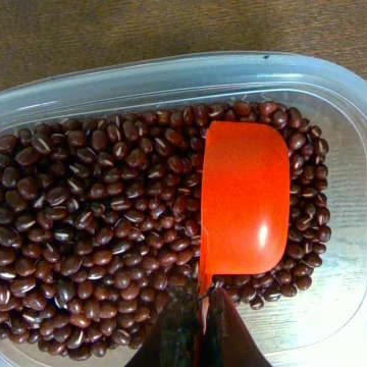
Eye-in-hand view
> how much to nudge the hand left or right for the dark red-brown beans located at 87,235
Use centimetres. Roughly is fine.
left 4 cm
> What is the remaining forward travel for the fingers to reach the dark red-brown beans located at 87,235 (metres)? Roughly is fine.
0.03 m
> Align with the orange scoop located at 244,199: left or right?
right
